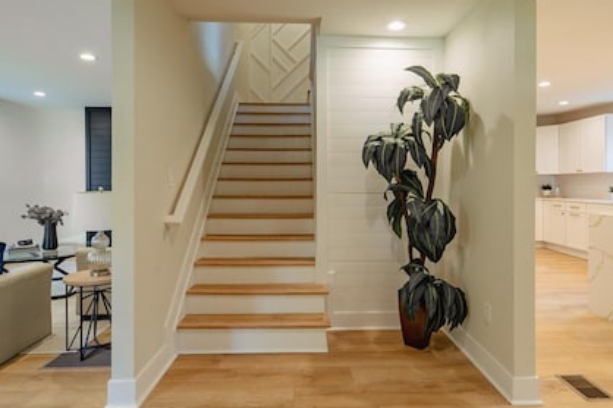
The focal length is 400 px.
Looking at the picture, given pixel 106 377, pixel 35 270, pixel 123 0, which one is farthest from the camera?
pixel 35 270

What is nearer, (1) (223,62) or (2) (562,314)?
(2) (562,314)

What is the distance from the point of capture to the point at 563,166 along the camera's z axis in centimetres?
683

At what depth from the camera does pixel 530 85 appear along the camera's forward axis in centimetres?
219

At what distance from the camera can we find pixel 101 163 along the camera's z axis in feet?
22.1

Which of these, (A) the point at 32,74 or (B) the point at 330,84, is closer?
(B) the point at 330,84

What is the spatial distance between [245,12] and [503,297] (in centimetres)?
259

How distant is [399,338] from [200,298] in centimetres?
158

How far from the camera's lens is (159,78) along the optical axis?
2.58 metres

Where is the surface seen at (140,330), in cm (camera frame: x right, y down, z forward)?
(-96, 73, 234)

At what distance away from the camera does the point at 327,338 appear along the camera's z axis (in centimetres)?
314

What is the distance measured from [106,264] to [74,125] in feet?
16.2

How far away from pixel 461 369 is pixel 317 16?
266 centimetres

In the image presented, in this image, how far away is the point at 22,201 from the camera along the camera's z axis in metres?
6.35

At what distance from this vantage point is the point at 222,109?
4.41m

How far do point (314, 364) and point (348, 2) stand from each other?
8.08ft

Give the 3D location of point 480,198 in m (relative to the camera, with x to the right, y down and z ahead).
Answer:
(1.16, -0.04, 2.62)

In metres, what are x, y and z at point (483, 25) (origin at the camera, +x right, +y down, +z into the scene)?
(1.17, -1.18, 2.56)

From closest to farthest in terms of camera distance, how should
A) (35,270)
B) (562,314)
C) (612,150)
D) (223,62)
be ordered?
1. (35,270)
2. (562,314)
3. (223,62)
4. (612,150)

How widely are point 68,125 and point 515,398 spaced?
7.32m

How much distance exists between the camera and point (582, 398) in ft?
7.43

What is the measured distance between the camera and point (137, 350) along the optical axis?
2.30 m

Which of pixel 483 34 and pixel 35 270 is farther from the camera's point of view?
pixel 35 270
